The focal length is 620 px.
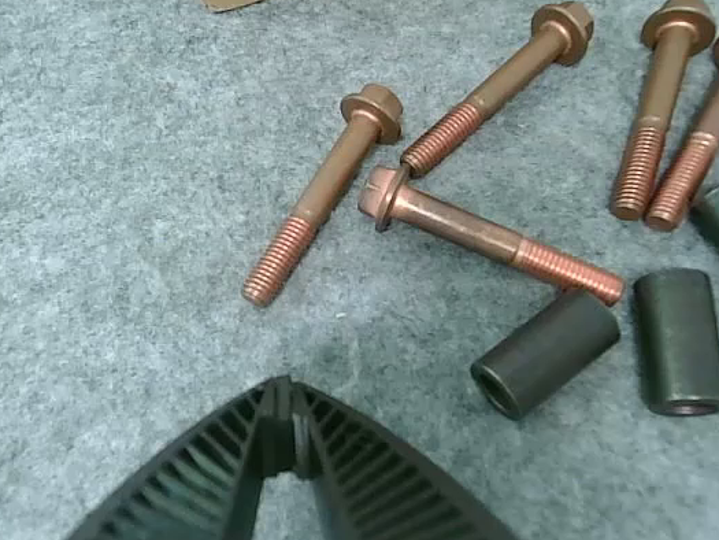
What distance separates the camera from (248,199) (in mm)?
190

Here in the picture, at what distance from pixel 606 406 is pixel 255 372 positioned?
92 mm

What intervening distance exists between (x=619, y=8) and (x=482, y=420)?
5.92 inches

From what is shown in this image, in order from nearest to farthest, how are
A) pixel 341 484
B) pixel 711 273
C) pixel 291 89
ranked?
pixel 341 484, pixel 711 273, pixel 291 89

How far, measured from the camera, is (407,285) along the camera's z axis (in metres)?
0.177

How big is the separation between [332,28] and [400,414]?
13.6 centimetres

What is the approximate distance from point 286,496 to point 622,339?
98 mm

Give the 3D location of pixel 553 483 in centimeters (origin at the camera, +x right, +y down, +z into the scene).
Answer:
(4.8, 5.3, 15.4)

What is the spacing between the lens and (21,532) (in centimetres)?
15.1

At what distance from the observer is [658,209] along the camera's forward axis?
178 millimetres

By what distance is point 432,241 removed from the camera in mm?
182

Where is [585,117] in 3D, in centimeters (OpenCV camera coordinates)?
(7.1, -4.8, 20.0)

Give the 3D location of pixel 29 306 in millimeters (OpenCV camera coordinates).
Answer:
(-96, 11, 177)

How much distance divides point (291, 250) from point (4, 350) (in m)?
0.086

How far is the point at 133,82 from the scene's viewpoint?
21.1 centimetres

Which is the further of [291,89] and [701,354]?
[291,89]

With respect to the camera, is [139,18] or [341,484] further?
[139,18]

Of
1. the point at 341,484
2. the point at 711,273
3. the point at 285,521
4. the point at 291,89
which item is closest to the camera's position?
the point at 341,484

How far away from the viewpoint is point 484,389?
6.33 inches

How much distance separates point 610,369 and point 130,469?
12.8 centimetres

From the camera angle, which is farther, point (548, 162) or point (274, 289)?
point (548, 162)

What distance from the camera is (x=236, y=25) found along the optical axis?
22.0 cm

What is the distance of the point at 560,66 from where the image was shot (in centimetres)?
20.8
